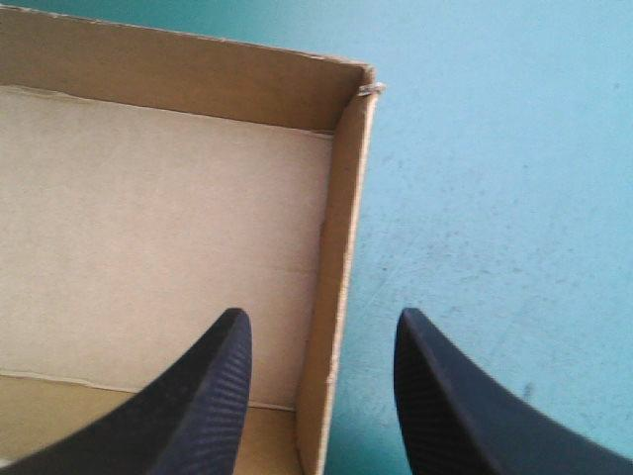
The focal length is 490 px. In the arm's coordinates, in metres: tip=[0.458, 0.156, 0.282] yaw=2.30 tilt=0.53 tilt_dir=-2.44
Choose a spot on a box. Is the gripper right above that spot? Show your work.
Box: at (181, 170)
Spot straight below the gripper: (310, 317)
Gap right in the image ≈ -0.080 m
Gap up in the image ≈ 0.088 m
Image right, in the arm's axes = (cos(yaw), sin(yaw)) = (cos(2.30), sin(2.30)) = (-0.666, 0.746)
Image up, in the arm's axes = (-sin(yaw), cos(yaw)) = (-0.746, -0.666)
Move = gap right × image right + gap up × image up = -0.080 × (-0.666, 0.746) + 0.088 × (-0.746, -0.666) = (-0.012, -0.118) m
Target = tip + move = (0.458, 0.156) + (-0.012, -0.118) = (0.446, 0.038) m
Length of the move = √((-0.012)² + (-0.118)²) = 0.119 m
Lined up (within 0.02 m)? 0.119 ≥ 0.02, so no
